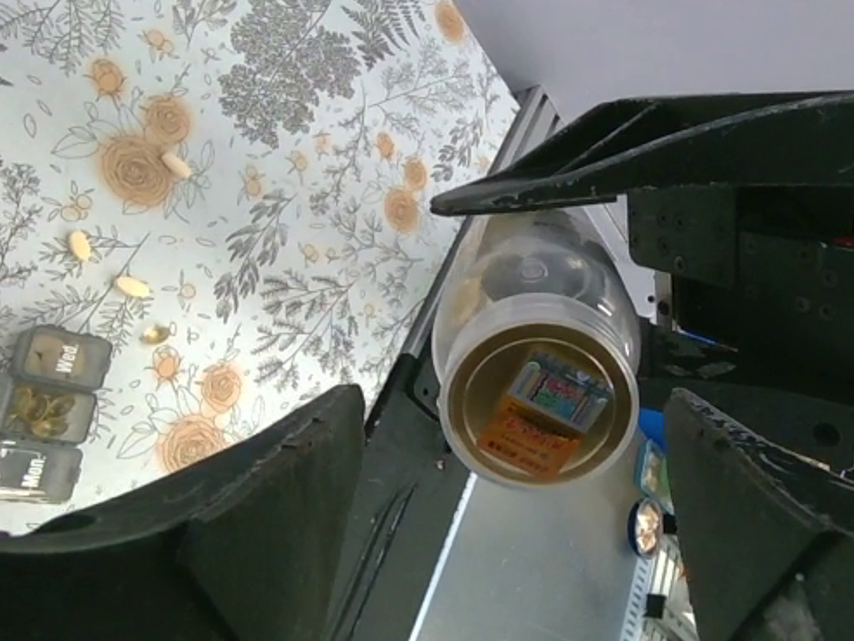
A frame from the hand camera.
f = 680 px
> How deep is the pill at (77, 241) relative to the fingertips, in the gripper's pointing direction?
Approx. 0.185 meters.
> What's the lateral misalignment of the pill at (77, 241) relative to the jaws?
Left by 0.243 meters.
